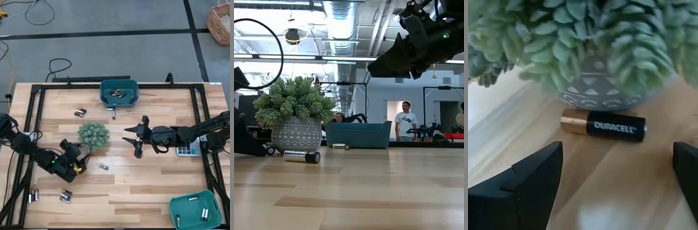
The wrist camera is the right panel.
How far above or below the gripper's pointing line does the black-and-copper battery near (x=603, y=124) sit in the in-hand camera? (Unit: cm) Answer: 1.3cm up
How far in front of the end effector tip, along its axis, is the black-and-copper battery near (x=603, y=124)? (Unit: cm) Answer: Approximately 0.7cm
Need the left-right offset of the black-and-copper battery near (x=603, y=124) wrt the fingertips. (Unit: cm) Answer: 0.8cm left
